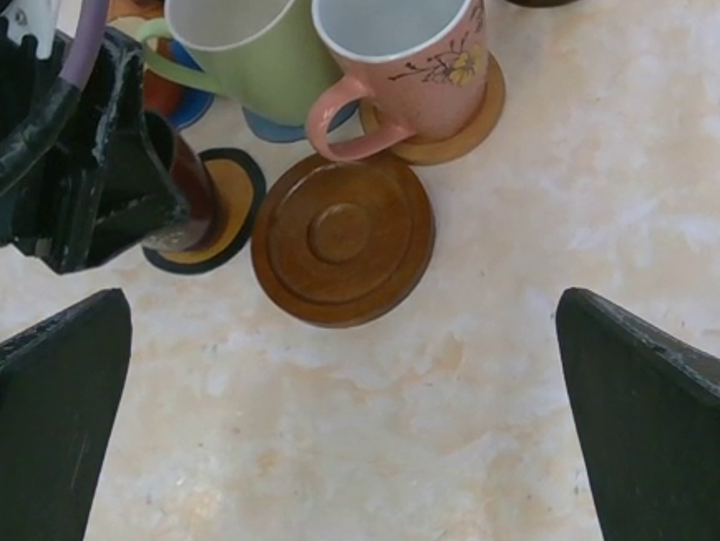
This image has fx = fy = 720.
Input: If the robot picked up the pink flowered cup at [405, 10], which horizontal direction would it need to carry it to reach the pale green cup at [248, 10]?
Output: left
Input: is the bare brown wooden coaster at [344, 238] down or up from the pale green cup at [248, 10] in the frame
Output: down
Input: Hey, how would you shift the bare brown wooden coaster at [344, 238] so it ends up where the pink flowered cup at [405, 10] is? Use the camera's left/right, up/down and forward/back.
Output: right: 34 mm, up: 126 mm and back: 20 mm
